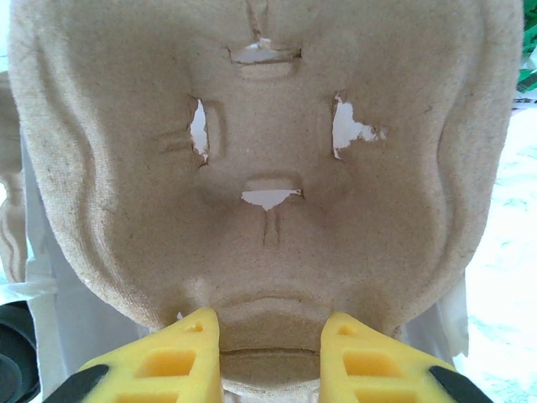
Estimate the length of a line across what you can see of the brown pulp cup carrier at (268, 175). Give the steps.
Real size: about 10.6 cm
Endpoints: (35, 175), (495, 175)
Apparent size = 495 - 35 = 460 px
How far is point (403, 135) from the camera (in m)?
0.086
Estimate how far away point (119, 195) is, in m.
0.083
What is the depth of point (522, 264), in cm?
33.3
